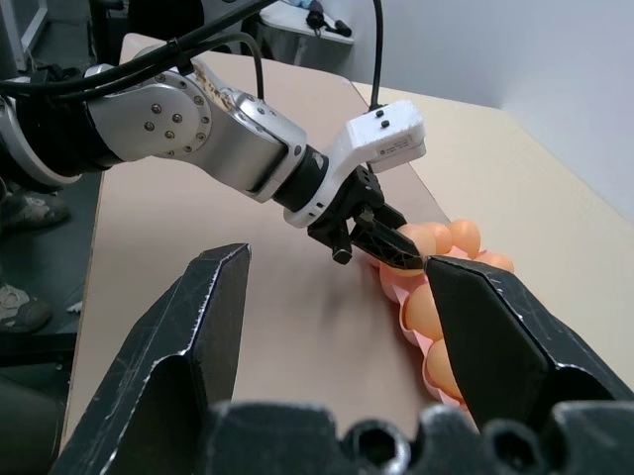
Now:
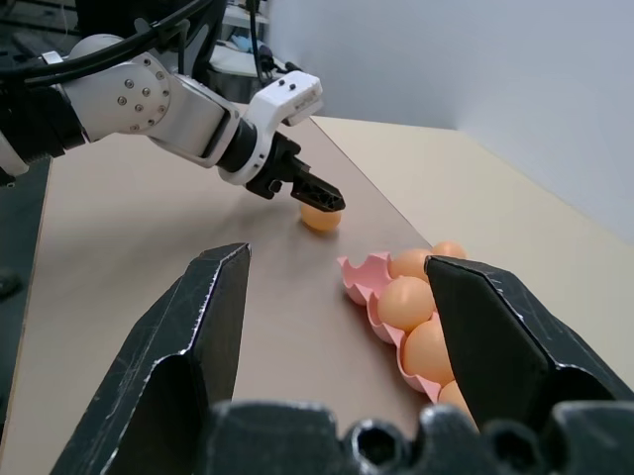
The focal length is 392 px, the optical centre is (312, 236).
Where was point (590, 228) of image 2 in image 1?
[618, 223]
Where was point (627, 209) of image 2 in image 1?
out of view
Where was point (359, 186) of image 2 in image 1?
hidden
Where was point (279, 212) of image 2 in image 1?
hidden
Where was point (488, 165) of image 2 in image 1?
[526, 149]
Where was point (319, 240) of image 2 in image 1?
hidden
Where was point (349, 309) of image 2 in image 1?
[365, 272]
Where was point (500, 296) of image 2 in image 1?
on the gripper
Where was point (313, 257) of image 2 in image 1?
hidden
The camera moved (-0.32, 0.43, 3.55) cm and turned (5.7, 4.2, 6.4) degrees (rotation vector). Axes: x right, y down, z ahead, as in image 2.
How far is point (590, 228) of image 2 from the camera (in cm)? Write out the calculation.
Same point in image 1: (618, 223)
Lens distortion: small
With the camera's turn undone = (618, 223) rotated by (-5.7, -4.2, -6.4) degrees = (573, 231)
Disparity in x = 573 - 590 = -17 px
Pixels from centre = 573 - 312 = 261 px
Depth = (focal length * move right - pixels from centre * move ahead) / disparity = (392 * (-0.32) - 261 * 3.55) / (-17) = (-125.44 - 926.55) / (-17) = -1051.99 / (-17) = 61.9 cm
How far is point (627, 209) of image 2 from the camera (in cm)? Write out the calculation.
Same point in image 1: out of view, so can't triangulate
Depth by eye ≈ 60.1 cm
